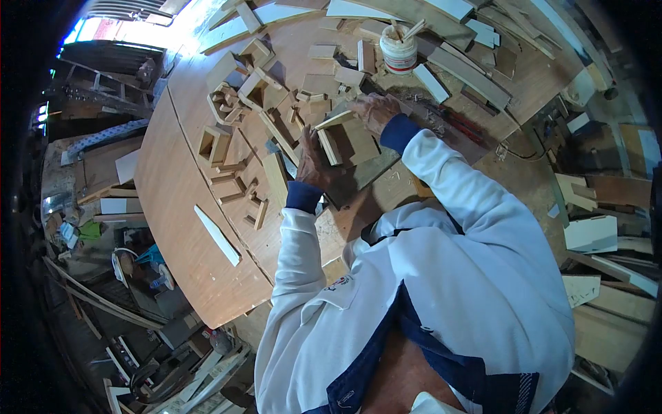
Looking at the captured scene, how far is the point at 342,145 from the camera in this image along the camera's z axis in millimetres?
458

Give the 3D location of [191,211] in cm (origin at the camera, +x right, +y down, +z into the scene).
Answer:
(-66.1, -1.0, 75.7)

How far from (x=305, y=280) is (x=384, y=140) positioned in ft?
0.96

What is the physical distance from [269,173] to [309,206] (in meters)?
0.22

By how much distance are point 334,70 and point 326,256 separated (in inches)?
20.11

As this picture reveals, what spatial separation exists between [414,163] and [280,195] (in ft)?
1.19

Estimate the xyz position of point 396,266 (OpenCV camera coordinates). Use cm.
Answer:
(6.8, 6.6, 25.7)

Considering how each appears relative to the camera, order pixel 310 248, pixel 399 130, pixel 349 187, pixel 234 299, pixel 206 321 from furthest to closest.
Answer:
pixel 206 321 → pixel 234 299 → pixel 349 187 → pixel 310 248 → pixel 399 130

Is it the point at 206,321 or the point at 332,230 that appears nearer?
the point at 332,230

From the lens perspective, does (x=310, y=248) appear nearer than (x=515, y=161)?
Yes

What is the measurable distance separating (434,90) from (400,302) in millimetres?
452

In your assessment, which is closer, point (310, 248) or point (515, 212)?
point (515, 212)

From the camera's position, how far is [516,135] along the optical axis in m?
0.91

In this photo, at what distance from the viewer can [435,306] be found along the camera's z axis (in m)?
0.17

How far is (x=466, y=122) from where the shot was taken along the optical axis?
15.85 inches

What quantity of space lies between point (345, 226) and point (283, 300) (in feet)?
0.87

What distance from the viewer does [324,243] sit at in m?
0.58

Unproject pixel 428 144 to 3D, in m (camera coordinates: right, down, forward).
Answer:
(0.140, -0.113, 0.312)

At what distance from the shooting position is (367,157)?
46.0 centimetres

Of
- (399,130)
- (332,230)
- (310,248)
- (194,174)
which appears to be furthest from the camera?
(194,174)

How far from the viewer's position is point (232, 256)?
0.71 meters

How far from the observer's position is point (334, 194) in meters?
0.50

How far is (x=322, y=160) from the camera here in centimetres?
43.6
